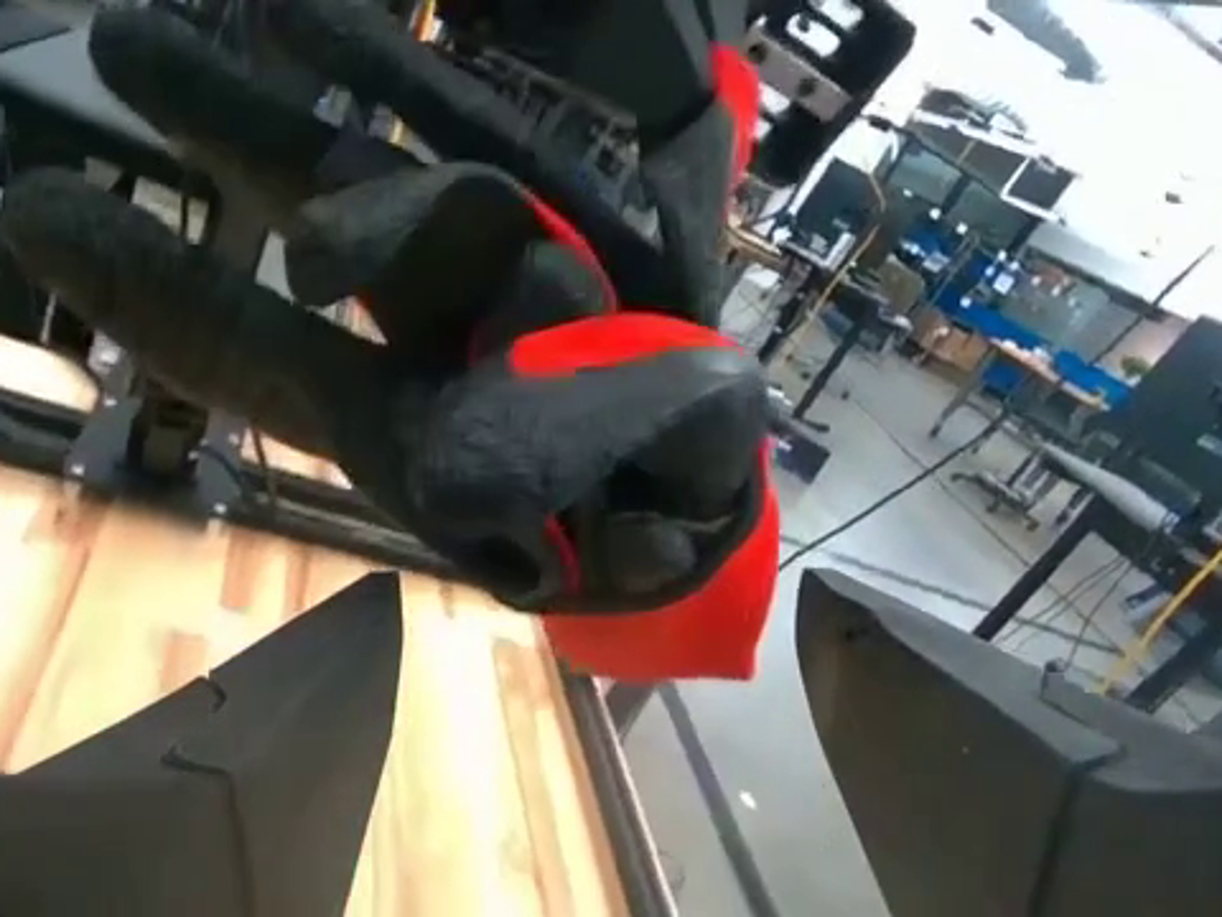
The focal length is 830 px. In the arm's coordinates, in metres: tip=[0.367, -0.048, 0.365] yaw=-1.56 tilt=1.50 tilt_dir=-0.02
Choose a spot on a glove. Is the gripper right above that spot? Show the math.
Glove: pixel (543, 424)
Spot straight below the gripper: below the picture
Error right in the picture ≈ -0.018 m
Error up in the picture ≈ 0.006 m
Picture right, in the arm's axes = (cos(yaw), sin(yaw)) = (cos(-1.56), sin(-1.56)) = (0.011, -1.000)
Picture up, in the arm's axes = (-sin(yaw), cos(yaw)) = (1.000, 0.011)
Move = error right × picture right + error up × picture up = -0.018 × (0.011, -1.000) + 0.006 × (1.000, 0.011) = (0.006, 0.018) m
Target = tip + move = (0.367, -0.048) + (0.006, 0.018) = (0.373, -0.030) m
Distance to move = √(0.006² + 0.018²) = 0.019 m
Lined up (within 0.02 m)? 0.019 < 0.02, so yes
